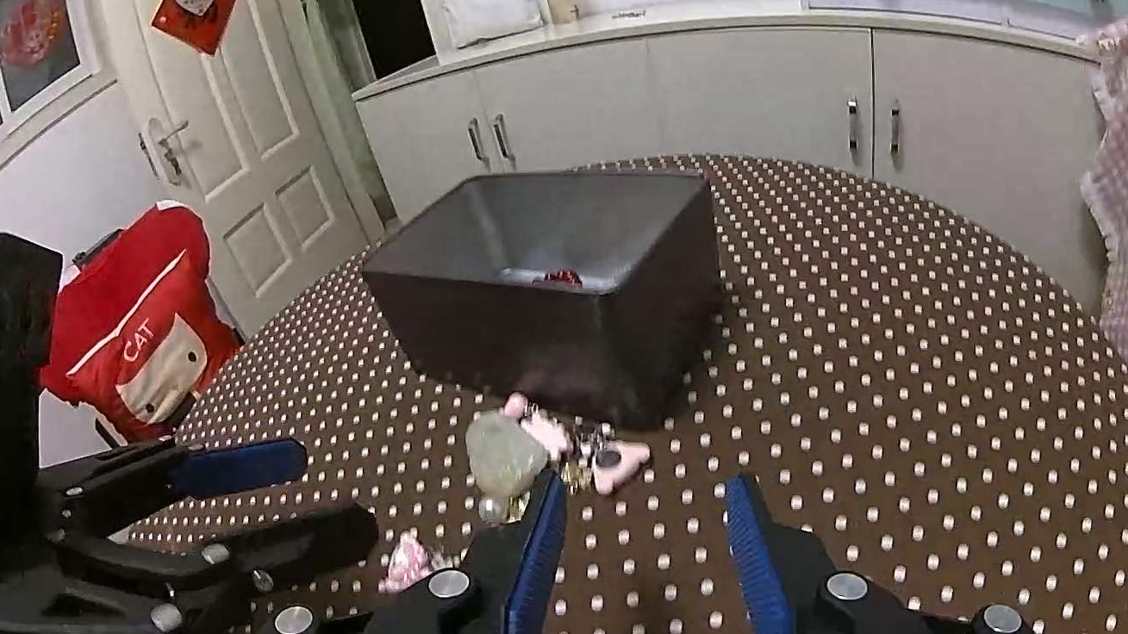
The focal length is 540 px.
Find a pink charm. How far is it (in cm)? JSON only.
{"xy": [619, 463], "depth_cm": 18.9}
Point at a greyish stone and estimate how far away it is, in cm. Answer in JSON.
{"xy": [504, 455], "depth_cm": 19.5}
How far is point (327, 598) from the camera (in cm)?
16.4
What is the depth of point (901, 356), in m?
0.209
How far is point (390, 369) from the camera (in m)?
0.267
